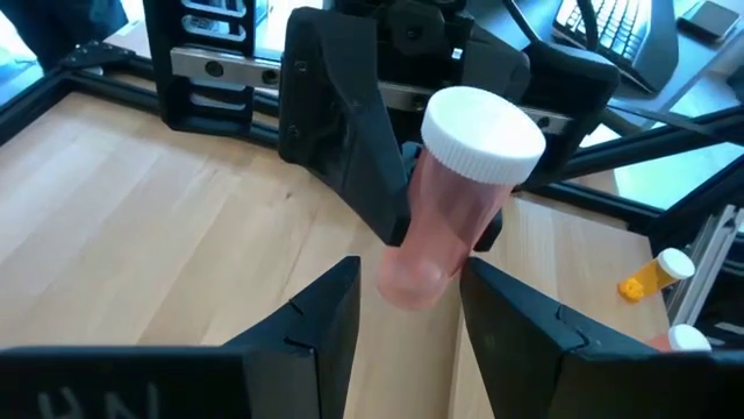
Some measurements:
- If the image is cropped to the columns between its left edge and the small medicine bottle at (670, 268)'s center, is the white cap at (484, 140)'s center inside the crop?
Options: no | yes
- yes
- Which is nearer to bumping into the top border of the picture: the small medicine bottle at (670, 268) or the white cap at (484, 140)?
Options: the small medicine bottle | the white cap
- the white cap
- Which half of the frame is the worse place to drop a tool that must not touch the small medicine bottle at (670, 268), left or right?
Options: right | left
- right
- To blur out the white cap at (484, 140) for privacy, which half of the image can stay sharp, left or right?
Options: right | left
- left
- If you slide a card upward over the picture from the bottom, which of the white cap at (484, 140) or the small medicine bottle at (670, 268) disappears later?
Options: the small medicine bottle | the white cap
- the white cap
